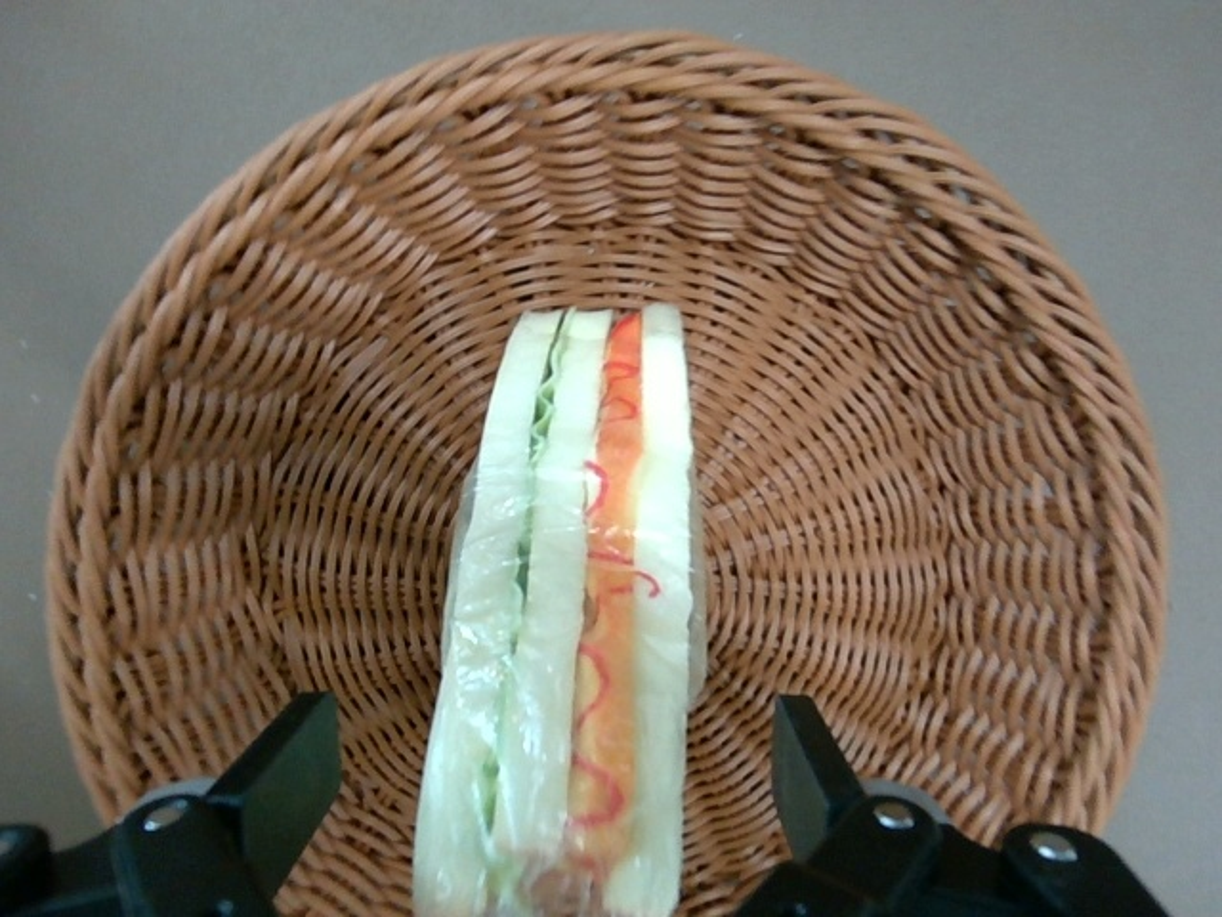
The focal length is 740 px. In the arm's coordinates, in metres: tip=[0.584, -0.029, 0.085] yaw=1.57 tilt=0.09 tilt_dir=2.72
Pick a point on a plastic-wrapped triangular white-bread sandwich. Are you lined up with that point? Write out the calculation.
Plastic-wrapped triangular white-bread sandwich: pixel (573, 631)
Spot straight below the gripper: (561, 705)
Offset right in the picture: about 0.003 m
Offset up in the picture: about 0.022 m
Picture right, in the arm's axes = (cos(yaw), sin(yaw)) = (cos(1.57), sin(1.57)) = (0.001, 1.000)
Picture up, in the arm's axes = (-sin(yaw), cos(yaw)) = (-1.000, 0.001)
Move = offset right * picture right + offset up * picture up = 0.003 * (0.001, 1.000) + 0.022 * (-1.000, 0.001) = (-0.022, 0.003) m
Target = tip + move = (0.584, -0.029) + (-0.022, 0.003) = (0.562, -0.026) m
Distance to move = sqrt((-0.022)^2 + 0.003^2) = 0.022 m
Lined up (within 0.02 m)? 0.022 >= 0.02, so no
